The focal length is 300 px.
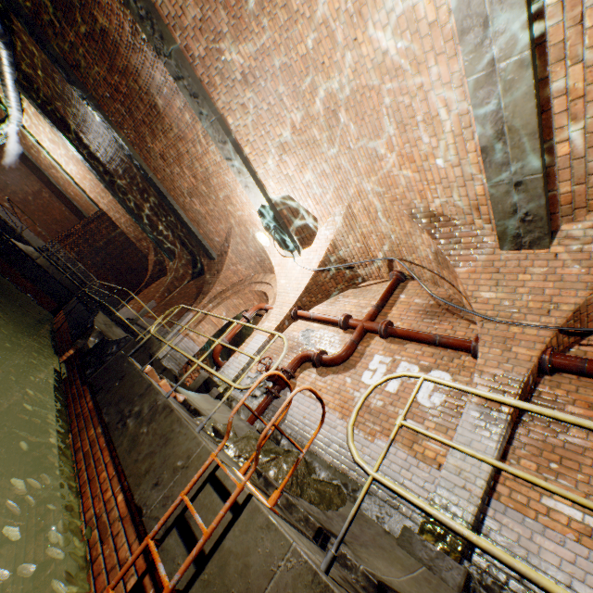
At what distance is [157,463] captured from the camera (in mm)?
2730

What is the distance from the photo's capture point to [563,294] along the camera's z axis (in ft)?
12.3

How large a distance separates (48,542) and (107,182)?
558 inches

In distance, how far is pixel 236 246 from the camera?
34.2 feet

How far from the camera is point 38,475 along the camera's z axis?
379 cm

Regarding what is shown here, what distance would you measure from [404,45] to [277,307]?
5762mm

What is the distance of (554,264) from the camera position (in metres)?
3.86

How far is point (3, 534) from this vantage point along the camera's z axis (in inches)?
127

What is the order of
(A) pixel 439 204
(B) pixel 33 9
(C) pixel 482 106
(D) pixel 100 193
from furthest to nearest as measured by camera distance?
(D) pixel 100 193 → (B) pixel 33 9 → (A) pixel 439 204 → (C) pixel 482 106

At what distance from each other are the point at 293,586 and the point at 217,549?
0.60 meters

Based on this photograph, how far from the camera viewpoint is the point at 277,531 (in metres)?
1.77

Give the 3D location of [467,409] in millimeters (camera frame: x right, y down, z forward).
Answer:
(2171, 1430, 3766)

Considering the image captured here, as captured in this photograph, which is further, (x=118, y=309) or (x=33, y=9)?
(x=118, y=309)

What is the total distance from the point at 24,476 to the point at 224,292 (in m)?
7.77

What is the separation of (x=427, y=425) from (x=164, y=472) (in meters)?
3.30

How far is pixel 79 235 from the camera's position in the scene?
16656 mm

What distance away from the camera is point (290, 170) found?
6.22 m

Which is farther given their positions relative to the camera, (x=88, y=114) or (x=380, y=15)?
(x=88, y=114)

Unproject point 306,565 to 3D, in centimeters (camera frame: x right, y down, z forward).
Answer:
(5, 142, 157)

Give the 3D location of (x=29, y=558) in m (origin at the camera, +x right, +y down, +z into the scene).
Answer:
(-2.48, 2.43, 2.75)

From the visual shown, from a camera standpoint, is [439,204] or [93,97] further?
[93,97]

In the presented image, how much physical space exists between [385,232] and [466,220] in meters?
1.66

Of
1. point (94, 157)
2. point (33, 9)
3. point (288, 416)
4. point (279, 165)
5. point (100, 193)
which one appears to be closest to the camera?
point (288, 416)
